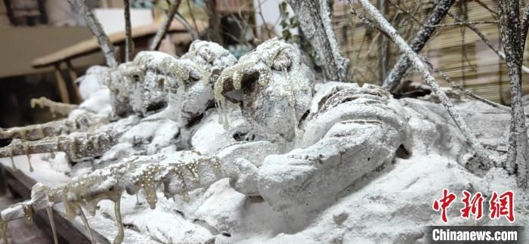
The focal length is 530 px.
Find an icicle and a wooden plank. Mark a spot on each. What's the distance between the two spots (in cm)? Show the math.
Icicle: pixel (148, 183), depth ≈ 80.2 cm
Wooden plank: pixel (94, 46), depth ≈ 202.0 cm
Offset in the image plane ≈ 60.4 cm
Depth offset = 202.0 - 80.2 = 121.8 cm
Straight-line distance = √(offset in the image plane² + depth offset²) = √(60.4² + 121.8²) = 136.0 cm
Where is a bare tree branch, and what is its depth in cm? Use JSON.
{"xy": [464, 89], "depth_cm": 97.1}
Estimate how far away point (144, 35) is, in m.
1.990
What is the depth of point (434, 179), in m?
0.763
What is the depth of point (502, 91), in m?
1.291
